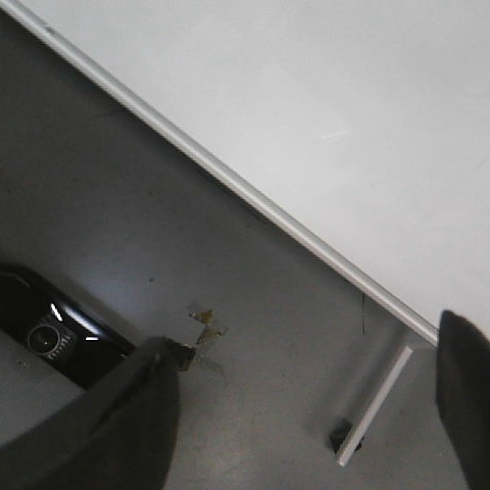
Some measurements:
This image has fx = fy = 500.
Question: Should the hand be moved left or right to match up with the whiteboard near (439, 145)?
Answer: Right

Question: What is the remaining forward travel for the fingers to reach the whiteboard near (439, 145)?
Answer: 0.254 meters

